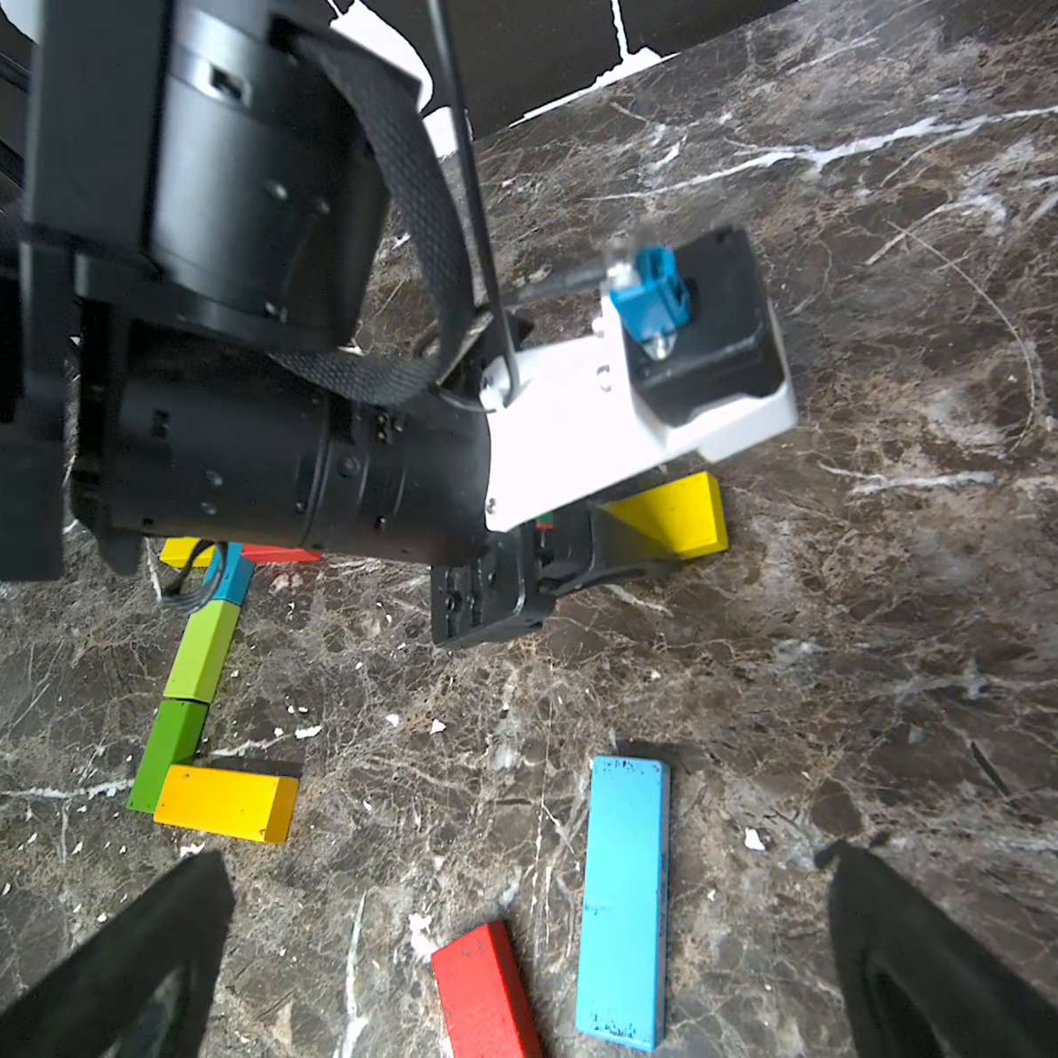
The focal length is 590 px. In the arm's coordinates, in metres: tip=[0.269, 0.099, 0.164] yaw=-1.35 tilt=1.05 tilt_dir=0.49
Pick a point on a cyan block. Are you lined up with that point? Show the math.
Cyan block: at (623, 903)
Spot straight below the gripper: (703, 900)
Offset right in the image ≈ -0.027 m
Offset up in the image ≈ 0.000 m
Image right, in the arm's axes = (cos(yaw), sin(yaw)) = (cos(-1.35), sin(-1.35)) = (0.219, -0.976)
Image up, in the arm's axes = (-sin(yaw), cos(yaw)) = (0.976, 0.219)
Move = offset right × image right + offset up × image up = -0.027 × (0.219, -0.976) + 0.000 × (0.976, 0.219) = (-0.006, 0.026) m
Target = tip + move = (0.269, 0.099) + (-0.006, 0.026) = (0.263, 0.125) m
Length of the move = √((-0.006)² + 0.026²) = 0.027 m
Lined up (within 0.02 m)? 0.027 ≥ 0.02, so no
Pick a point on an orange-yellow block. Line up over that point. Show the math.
Orange-yellow block: at (224, 802)
Spot straight below the gripper: (703, 900)
Offset right in the image ≈ -0.243 m
Offset up in the image ≈ 0.043 m
Image right, in the arm's axes = (cos(yaw), sin(yaw)) = (cos(-1.35), sin(-1.35)) = (0.219, -0.976)
Image up, in the arm's axes = (-sin(yaw), cos(yaw)) = (0.976, 0.219)
Move = offset right × image right + offset up × image up = -0.243 × (0.219, -0.976) + 0.043 × (0.976, 0.219) = (-0.011, 0.247) m
Target = tip + move = (0.269, 0.099) + (-0.011, 0.247) = (0.258, 0.346) m
Length of the move = √((-0.011)² + 0.247²) = 0.247 m
Lined up already (within 0.02 m)? 0.247 ≥ 0.02, so no
